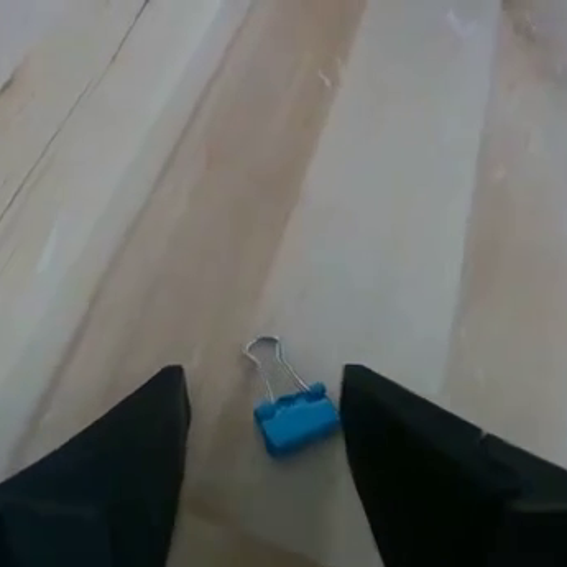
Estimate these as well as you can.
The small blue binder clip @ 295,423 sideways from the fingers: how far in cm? Right 0.4 cm
